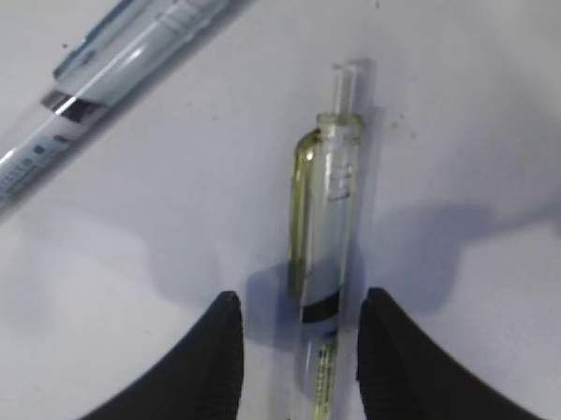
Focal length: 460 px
Operator: If a text caption were centered exactly between the yellow-green pen at <323, 281> and the blue pen at <112, 51>, on which side of the caption would the blue pen at <112, 51> be: left or right?
[A] left
[B] right
Robot: [A] left
Operator: If a person looks straight into the lens, is the yellow-green pen at <323, 281> on their right side relative to the blue pen at <112, 51>?
[A] yes
[B] no
Robot: [B] no
